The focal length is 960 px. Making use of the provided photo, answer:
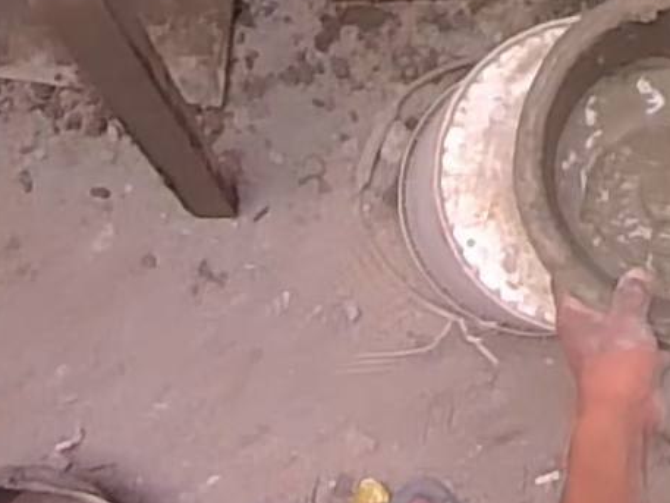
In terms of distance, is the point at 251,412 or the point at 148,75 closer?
the point at 148,75

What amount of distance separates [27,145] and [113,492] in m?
0.423

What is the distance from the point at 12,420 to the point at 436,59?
654 millimetres

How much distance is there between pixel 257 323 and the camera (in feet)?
3.755

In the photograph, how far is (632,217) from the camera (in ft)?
2.316

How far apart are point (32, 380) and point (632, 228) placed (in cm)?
74.9

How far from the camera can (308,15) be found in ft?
3.724

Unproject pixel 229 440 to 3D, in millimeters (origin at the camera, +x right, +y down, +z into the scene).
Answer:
(-123, 220, 1139)

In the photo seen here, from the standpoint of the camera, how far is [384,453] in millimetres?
1142

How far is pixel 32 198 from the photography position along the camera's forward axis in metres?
1.163

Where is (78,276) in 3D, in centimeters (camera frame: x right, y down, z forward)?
(-30.6, 2.9, 116.4)

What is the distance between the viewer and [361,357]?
113.6cm

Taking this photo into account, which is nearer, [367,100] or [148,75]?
[148,75]

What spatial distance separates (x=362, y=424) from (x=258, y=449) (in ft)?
0.410

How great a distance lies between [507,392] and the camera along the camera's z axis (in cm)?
112.8

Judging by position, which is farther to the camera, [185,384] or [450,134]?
[185,384]

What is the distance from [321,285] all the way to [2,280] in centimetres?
38.2

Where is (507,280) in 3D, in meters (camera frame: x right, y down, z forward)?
(0.143, 0.024, 0.791)

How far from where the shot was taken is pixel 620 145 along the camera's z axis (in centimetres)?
71.9

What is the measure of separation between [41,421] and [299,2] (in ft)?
1.910

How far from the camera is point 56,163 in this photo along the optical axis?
1.161 m
